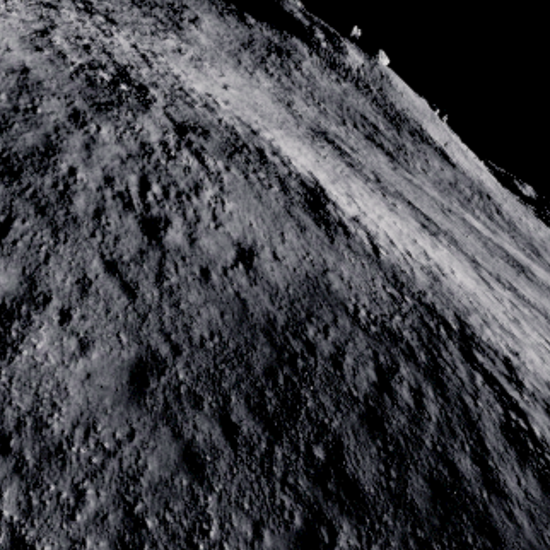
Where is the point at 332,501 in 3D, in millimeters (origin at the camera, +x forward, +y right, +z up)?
(10437, 965, -4090)

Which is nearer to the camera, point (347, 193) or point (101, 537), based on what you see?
point (101, 537)

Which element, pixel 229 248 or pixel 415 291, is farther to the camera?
pixel 415 291

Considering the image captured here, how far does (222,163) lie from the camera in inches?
817

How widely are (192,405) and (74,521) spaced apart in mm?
3195

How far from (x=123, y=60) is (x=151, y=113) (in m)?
6.12

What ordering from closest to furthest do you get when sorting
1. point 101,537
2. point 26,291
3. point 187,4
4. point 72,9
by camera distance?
point 101,537 < point 26,291 < point 72,9 < point 187,4

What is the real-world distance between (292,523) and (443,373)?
28.5ft

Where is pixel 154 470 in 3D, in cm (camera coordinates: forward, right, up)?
(868, -195, -308)

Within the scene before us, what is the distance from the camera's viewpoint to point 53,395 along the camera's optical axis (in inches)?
336

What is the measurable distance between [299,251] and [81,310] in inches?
359

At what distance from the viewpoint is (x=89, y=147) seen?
49.5 ft

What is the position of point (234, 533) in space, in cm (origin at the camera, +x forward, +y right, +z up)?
(871, -68, -399)

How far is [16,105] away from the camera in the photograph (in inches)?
567

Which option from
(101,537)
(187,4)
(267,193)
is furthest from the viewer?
(187,4)

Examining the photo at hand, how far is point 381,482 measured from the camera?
38.0ft

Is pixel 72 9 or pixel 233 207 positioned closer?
pixel 233 207

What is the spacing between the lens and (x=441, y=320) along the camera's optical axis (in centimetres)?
2047

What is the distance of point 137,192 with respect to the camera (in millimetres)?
14793

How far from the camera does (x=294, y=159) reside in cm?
2956

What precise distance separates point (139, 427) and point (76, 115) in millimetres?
11053

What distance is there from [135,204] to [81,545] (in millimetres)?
9024

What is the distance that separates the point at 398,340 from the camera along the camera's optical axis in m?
16.9
